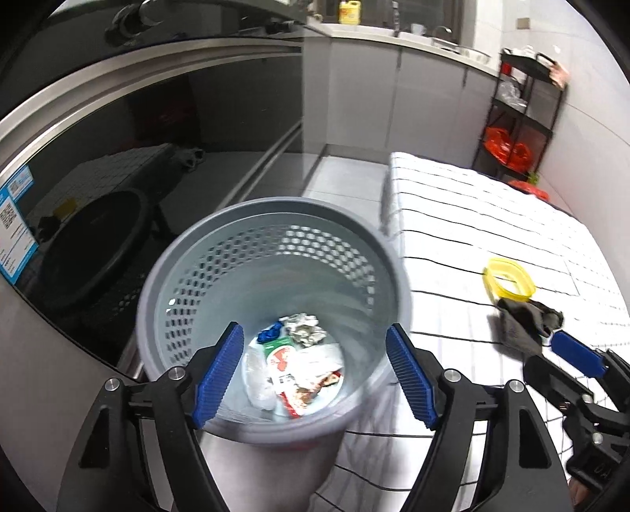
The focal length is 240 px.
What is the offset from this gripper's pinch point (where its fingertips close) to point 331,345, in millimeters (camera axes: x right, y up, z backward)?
(29, -111, -285)

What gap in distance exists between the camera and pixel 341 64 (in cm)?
92.8

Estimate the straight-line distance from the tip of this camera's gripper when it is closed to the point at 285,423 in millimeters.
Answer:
75

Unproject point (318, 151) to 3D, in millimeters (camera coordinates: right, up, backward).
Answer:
(19, 589, -1174)

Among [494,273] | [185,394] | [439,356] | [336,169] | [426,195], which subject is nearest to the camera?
[185,394]

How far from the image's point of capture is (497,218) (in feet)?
1.088

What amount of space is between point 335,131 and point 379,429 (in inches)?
55.69

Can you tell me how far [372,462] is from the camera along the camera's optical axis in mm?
136

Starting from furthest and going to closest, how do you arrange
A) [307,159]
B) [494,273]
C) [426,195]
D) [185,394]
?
[307,159] > [426,195] > [494,273] > [185,394]

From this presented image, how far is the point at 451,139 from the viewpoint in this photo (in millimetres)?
1071

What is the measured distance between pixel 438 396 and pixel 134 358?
1.127 feet

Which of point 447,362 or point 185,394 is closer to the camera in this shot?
point 185,394

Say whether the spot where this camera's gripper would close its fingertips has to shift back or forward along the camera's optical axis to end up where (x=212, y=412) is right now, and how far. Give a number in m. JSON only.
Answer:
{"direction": "back", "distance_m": 0.061}

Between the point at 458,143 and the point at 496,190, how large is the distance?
95.4cm

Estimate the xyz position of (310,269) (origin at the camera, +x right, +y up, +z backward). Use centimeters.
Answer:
(-0.6, -0.8, -35.5)

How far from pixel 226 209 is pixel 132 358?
24.0 cm

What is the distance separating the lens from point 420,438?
14.0cm

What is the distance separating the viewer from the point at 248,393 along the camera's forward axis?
13.52 inches

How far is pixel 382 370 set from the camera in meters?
0.157

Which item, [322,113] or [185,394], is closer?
[185,394]

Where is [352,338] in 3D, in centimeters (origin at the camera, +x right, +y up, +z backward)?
(6.3, -12.3, -38.4)

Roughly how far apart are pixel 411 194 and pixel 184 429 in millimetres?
392

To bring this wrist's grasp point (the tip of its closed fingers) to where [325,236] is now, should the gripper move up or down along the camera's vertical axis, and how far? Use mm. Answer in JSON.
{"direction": "up", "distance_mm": 69}

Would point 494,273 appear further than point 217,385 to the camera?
Yes

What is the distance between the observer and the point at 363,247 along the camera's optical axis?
0.266 meters

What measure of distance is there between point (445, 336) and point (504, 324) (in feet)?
0.215

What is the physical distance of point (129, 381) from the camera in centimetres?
22.5
